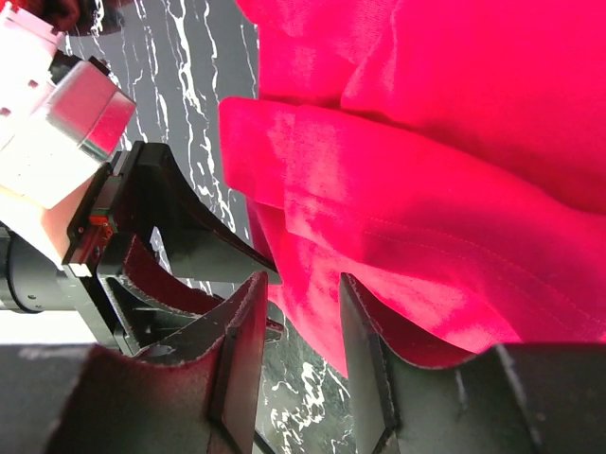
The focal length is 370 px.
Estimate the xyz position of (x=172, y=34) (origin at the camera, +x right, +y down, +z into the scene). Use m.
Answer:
(-0.096, -0.141, 0.263)

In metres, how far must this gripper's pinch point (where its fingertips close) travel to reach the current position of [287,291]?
0.09

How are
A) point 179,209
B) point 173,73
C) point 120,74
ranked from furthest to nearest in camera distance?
1. point 120,74
2. point 173,73
3. point 179,209

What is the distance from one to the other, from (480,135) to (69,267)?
0.16 metres

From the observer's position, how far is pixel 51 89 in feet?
0.41

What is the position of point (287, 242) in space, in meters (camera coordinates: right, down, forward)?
(-0.011, 0.007, 0.216)

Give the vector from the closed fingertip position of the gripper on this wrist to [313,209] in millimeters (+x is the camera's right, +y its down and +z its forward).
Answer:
(5, -29, 14)

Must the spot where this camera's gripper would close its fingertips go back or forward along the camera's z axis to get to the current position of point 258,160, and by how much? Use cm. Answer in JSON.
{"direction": "forward", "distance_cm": 3.7}

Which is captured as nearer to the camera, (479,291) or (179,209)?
(479,291)

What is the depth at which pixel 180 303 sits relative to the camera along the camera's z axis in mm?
180

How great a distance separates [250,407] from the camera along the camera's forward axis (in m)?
0.10

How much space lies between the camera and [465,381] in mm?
40

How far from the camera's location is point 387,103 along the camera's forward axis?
13.1cm

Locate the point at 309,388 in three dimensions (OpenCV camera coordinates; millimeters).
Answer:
(2, 131, 308)

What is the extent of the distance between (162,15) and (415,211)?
24.5cm

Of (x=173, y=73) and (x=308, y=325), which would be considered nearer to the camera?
(x=308, y=325)

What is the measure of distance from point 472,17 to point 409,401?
0.10 meters

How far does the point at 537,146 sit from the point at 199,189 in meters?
0.27

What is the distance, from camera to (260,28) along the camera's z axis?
17.2 centimetres

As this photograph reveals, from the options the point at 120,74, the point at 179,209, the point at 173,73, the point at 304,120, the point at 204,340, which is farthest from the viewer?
the point at 120,74

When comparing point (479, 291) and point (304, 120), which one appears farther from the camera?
point (304, 120)

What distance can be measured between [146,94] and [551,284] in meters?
0.34

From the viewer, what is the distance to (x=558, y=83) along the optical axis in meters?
0.10

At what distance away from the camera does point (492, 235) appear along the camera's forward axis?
114 millimetres

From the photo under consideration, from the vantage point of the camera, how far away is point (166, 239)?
0.751 ft

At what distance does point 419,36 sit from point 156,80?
0.26 metres

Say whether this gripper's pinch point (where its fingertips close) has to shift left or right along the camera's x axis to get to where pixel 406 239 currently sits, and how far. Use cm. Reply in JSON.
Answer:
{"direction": "right", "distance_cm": 3.8}
